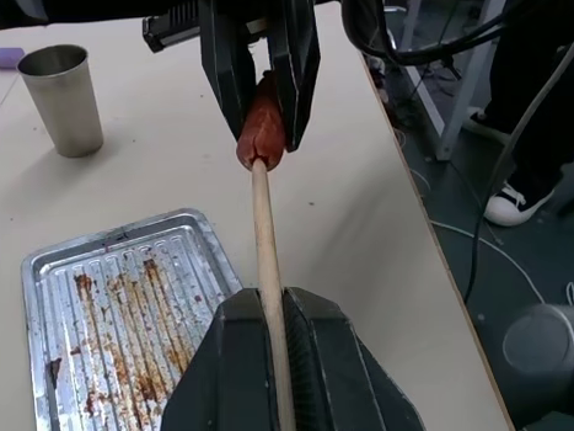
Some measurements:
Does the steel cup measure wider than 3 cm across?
yes
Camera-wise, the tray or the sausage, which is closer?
The sausage is closest.
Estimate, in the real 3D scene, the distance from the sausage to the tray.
Just about 18.8 cm.
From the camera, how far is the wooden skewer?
I'd estimate 10.2 cm.
